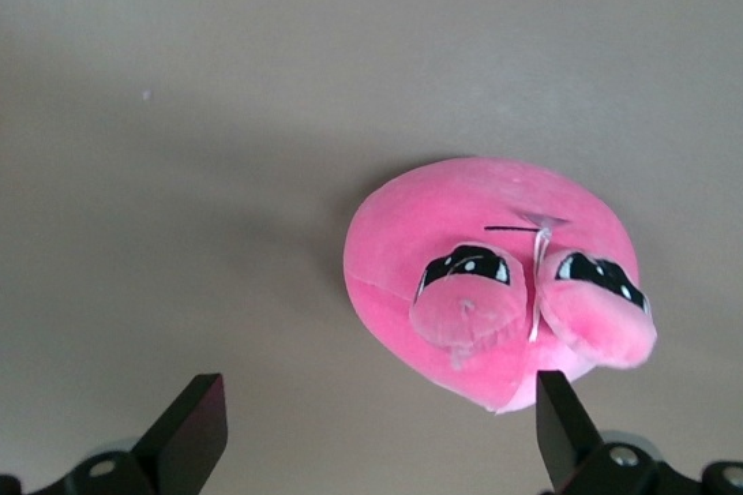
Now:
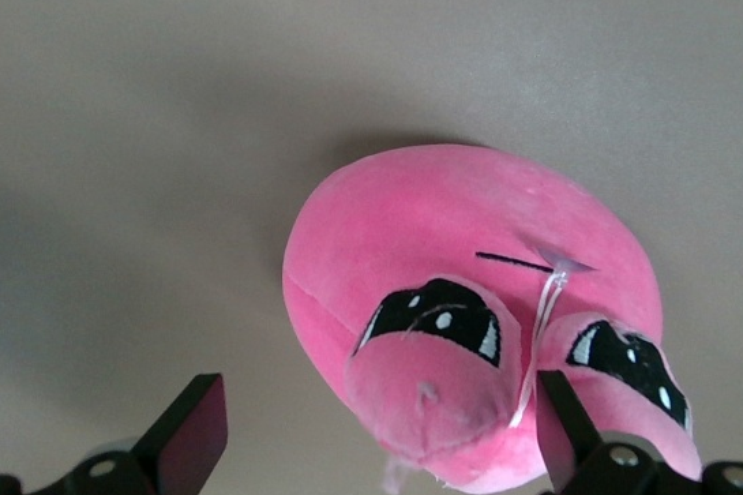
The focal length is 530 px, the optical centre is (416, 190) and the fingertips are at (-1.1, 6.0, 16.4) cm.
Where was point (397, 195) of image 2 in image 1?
[420, 200]
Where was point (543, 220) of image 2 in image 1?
[528, 198]
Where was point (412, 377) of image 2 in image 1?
[456, 299]
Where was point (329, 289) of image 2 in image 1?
[385, 275]
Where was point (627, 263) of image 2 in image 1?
[597, 219]
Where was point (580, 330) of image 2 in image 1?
[561, 259]
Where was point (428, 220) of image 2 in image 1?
[446, 211]
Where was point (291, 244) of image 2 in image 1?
[347, 253]
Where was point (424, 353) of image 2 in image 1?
[461, 285]
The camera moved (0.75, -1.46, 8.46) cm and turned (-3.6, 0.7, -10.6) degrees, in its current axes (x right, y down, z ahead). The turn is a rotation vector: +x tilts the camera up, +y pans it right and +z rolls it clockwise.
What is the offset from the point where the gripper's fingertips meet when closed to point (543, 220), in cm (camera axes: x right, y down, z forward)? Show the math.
Match in image 1: (528, 198)
Lens distortion: small
Without the rotation = (528, 198) rotated by (3.6, -0.7, 10.6) degrees = (521, 185)
Parallax in y = 185 - 220 = -35 px
Pixels from centre = 185 - 190 = -5 px
Depth = (focal length * move down - pixels from centre * move ahead) / parallax = (530 * (-1.46) - (-5) * 8.46) / (-35) = (-773.8 - (-42.3)) / (-35) = -731.5 / (-35) = 20.9 cm
Right of the camera = (x - centre x) * depth / focal length = (543 - 416) * 20.9 / 530 = 5.0 cm
Down from the camera = (y - centre y) * depth / focal length = (220 - 190) * 20.9 / 530 = 1.2 cm
Offset = (right, down, depth) - fingertips = (5.0, 1.2, 20.9) - (-1.1, 6.0, 16.4) = (6.1, -4.8, 4.5) cm
Would the fingertips close on that exact spot? no
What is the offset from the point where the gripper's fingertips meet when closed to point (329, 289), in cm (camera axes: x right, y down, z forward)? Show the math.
Match in image 1: (385, 275)
Lens distortion: small
Without the rotation = (385, 275) rotated by (3.6, -0.7, 10.6) degrees = (367, 234)
Parallax in y = 234 - 289 = -55 px
Pixels from centre = 234 - 190 = 44 px
Depth = (focal length * move down - pixels from centre * move ahead) / parallax = (530 * (-1.46) - 44 * 8.46) / (-55) = (-773.8 - 372.24) / (-55) = -1146.04 / (-55) = 20.8 cm
Right of the camera = (x - centre x) * depth / focal length = (329 - 416) * 20.8 / 530 = -3.4 cm
Down from the camera = (y - centre y) * depth / focal length = (289 - 190) * 20.8 / 530 = 3.9 cm
Offset = (right, down, depth) - fingertips = (-3.4, 3.9, 20.8) - (-1.1, 6.0, 16.4) = (-2.3, -2.1, 4.4) cm
Would the fingertips close on that exact spot? no
